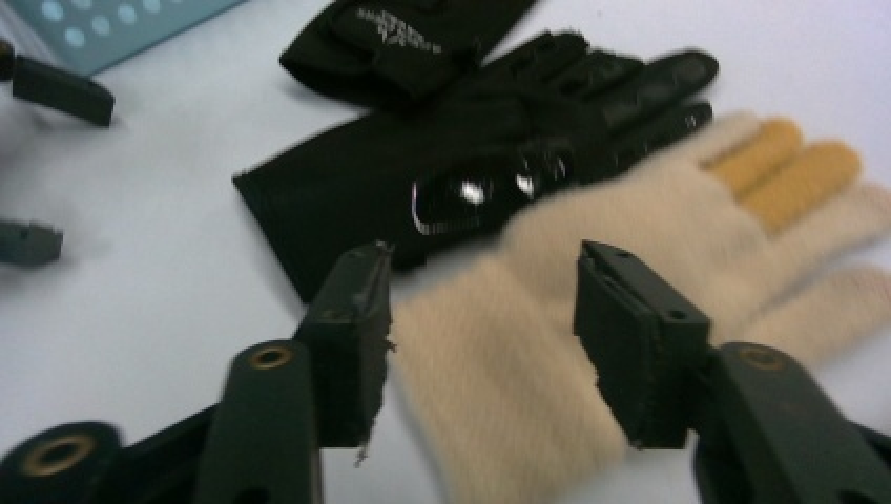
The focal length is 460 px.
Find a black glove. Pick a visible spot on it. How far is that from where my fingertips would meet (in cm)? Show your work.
Where the fingertips would meet: at (480, 278), depth ≈ 11.2 cm
Black glove: at (379, 53), depth ≈ 21.6 cm
Forward = object depth - fingertip depth = 21.6 - 11.2 = 10.4 cm
Right of the fingertips ≈ -4.0 cm
Down from the fingertips ≈ -10.1 cm
Straight-line distance = sqrt(forward^2 + right^2 + down^2) = sqrt(10.4^2 + (-4.0)^2 + (-10.1)^2) = 15.0 cm
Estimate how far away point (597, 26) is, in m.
0.26
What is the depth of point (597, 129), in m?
0.19
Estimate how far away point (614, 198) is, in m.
0.15
